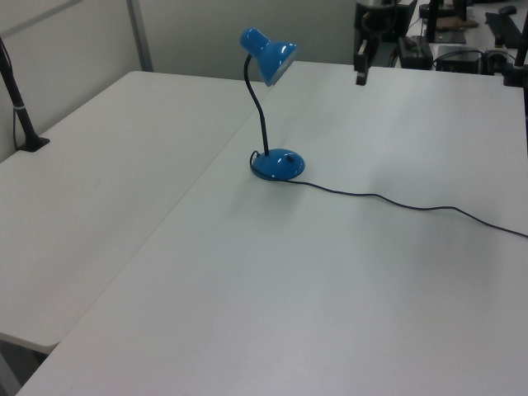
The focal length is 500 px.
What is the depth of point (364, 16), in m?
1.04
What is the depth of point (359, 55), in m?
1.06
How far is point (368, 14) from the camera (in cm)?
104.0
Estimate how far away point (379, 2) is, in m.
1.01
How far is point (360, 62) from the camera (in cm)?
108.1
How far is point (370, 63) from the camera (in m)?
1.13
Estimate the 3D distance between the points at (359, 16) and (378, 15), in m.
0.04
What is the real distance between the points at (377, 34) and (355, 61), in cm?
7.1
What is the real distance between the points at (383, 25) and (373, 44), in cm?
4.8
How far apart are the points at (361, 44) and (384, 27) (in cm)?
5.6
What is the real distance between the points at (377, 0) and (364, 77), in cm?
18.0
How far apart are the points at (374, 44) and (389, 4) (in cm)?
8.9
